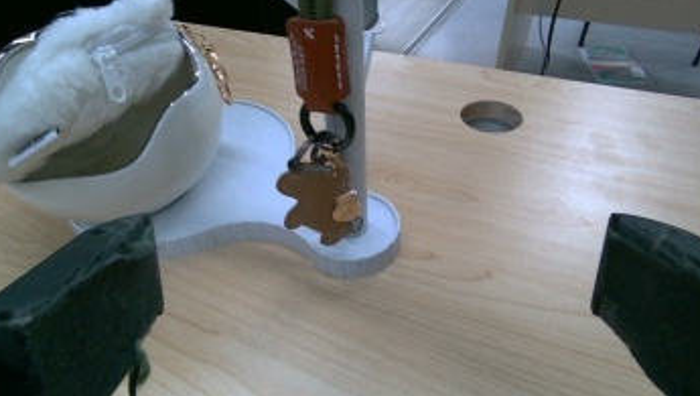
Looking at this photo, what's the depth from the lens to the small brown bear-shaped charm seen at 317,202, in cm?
22.0
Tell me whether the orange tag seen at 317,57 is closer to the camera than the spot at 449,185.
Yep
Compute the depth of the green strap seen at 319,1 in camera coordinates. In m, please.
0.167
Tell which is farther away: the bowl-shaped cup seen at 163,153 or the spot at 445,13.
spot at 445,13
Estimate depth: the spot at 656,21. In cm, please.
122.9
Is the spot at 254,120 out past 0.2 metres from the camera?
Yep
